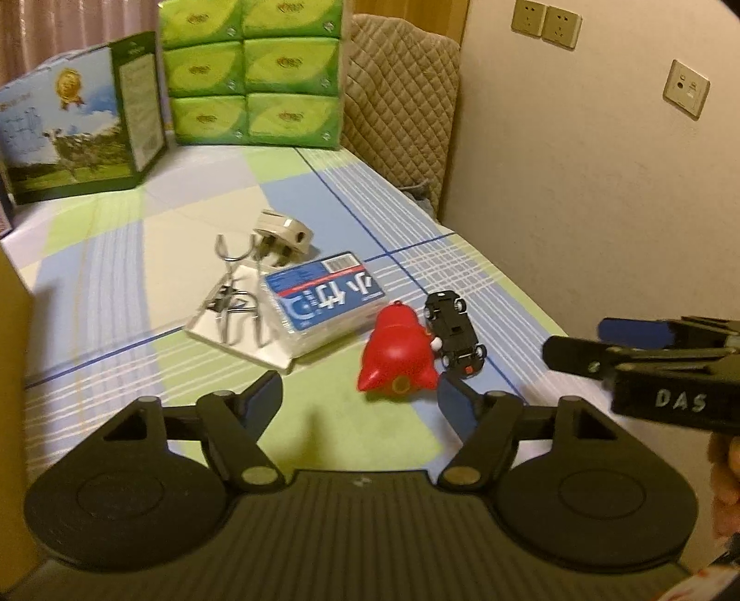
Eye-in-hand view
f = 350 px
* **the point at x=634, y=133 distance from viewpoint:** 455 mm
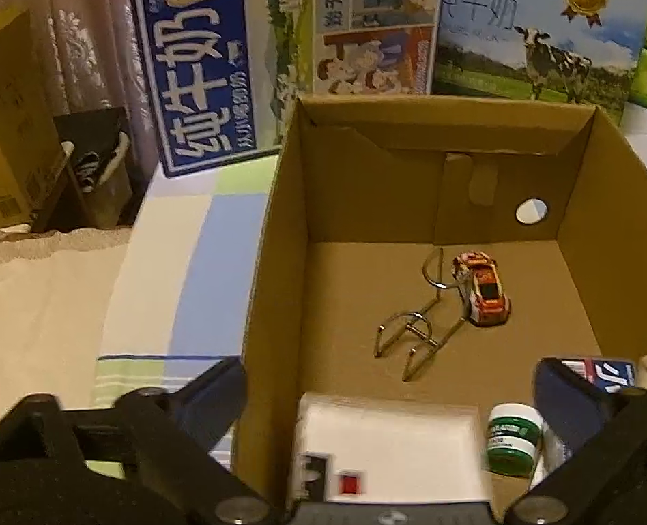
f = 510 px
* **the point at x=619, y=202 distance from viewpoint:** 282 mm
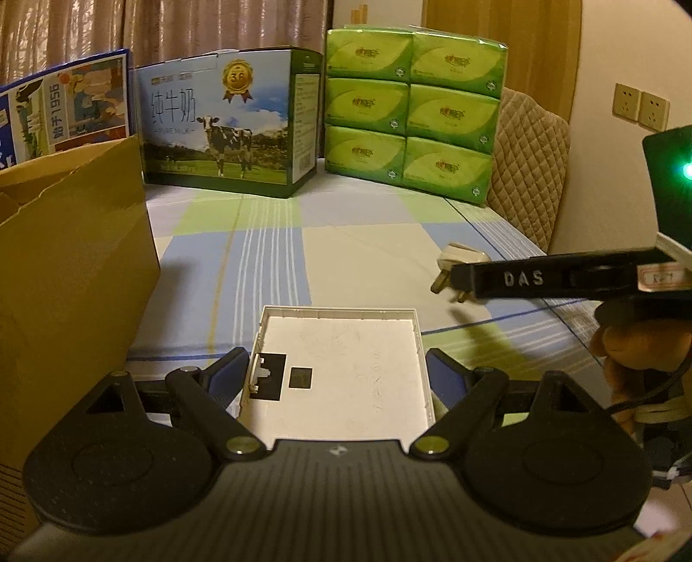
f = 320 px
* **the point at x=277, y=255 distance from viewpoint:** 305 mm
